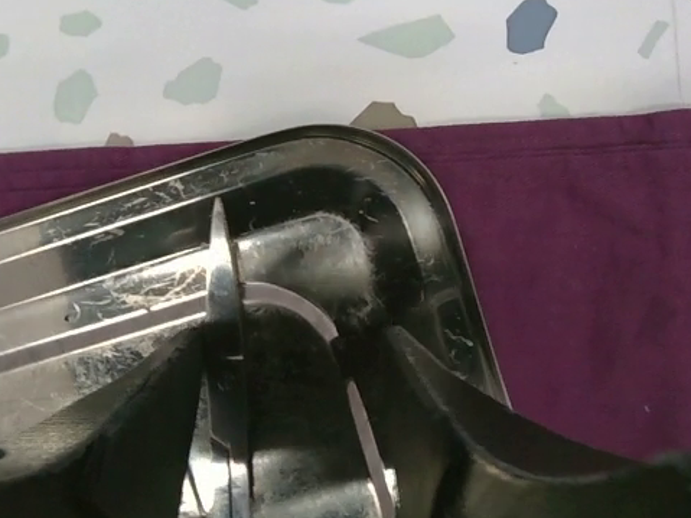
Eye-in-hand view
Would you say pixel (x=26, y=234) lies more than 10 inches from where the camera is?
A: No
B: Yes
A

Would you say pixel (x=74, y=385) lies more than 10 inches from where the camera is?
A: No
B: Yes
A

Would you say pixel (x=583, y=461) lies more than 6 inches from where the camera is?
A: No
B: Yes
A

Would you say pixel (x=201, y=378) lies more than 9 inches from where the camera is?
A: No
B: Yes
A

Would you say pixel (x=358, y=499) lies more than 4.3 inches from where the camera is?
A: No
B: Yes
B

